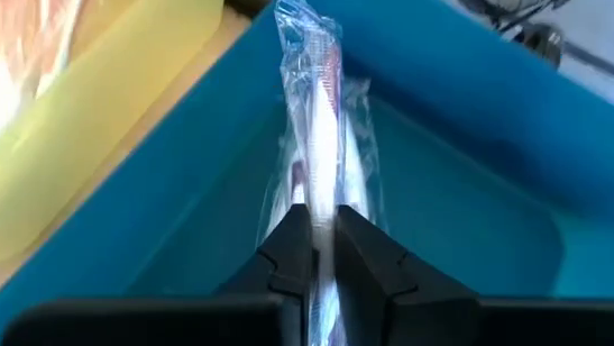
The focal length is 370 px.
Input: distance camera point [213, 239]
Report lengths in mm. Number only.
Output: 161
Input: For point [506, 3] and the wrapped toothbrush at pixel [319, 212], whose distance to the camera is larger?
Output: point [506, 3]
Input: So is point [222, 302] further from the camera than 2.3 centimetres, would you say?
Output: Yes
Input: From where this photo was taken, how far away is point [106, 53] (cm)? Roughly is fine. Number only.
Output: 12
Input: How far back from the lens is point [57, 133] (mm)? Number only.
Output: 121
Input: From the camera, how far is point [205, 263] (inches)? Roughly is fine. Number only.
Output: 6
